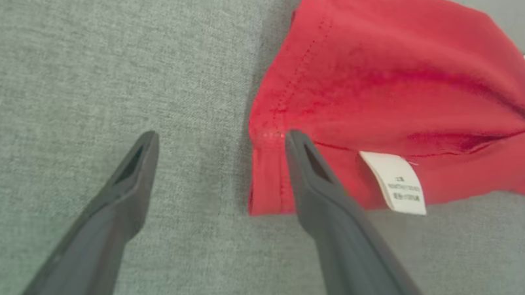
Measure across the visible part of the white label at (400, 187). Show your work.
Actual size ≈ 3.4 cm
Endpoints: (382, 153), (415, 214)
Size in pixels = √((415 - 382)² + (214 - 153)²) = 69 px
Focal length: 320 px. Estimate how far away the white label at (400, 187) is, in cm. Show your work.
Depth = focal length × actual size / size in pixels = 320 × 3.4 / 69 = 15.8 cm
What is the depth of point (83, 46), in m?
0.123
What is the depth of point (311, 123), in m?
0.153
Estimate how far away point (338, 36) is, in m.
0.150
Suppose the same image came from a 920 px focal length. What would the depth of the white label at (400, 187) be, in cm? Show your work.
Depth = focal length × actual size / size in pixels = 920 × 3.4 / 69 = 45.3 cm
